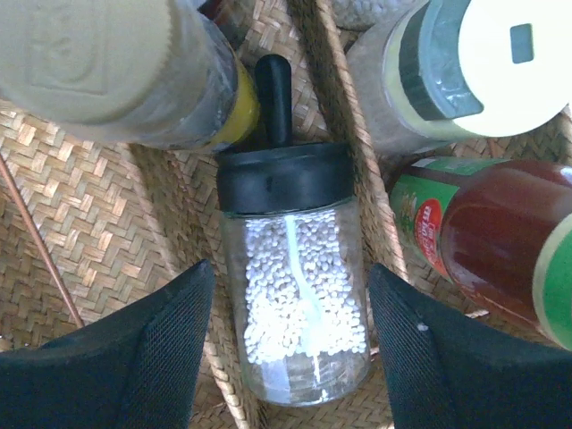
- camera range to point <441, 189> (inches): 6.0
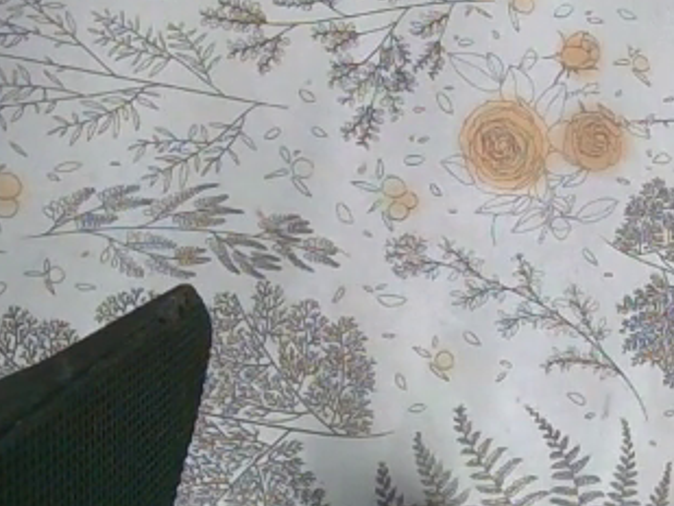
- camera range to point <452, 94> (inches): 15.2
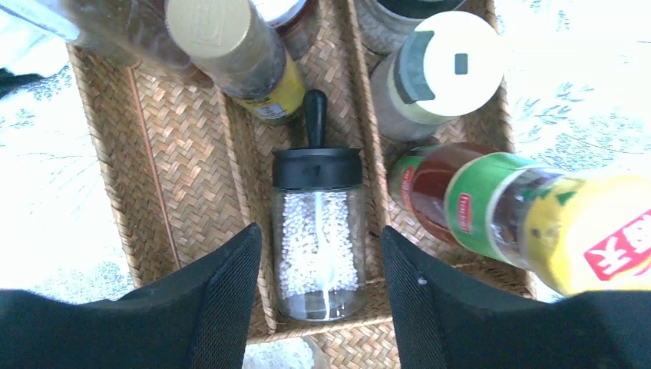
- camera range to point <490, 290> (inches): 3.0
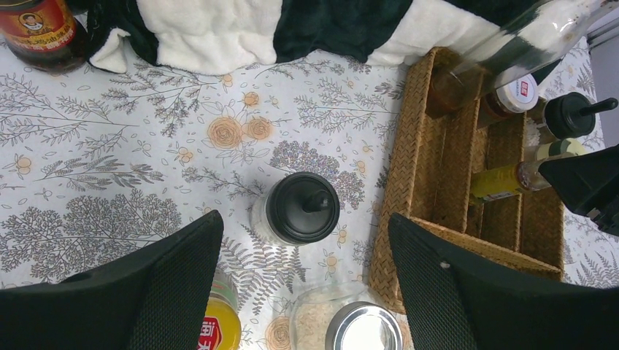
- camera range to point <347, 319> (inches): 10.4
